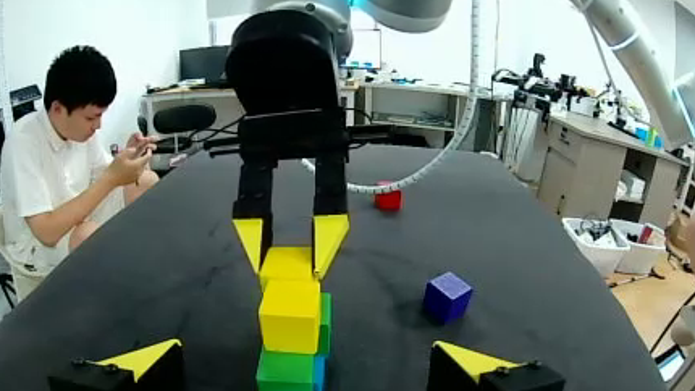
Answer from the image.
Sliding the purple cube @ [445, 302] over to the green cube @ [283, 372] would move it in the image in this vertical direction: down.
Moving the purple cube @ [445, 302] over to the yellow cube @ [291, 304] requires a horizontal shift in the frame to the left.
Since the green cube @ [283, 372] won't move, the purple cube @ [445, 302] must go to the left in the image to meet it.
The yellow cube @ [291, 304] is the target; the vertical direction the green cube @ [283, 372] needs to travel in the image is up.
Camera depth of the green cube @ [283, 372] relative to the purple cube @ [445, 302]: closer.
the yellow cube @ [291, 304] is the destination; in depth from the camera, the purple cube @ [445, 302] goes closer
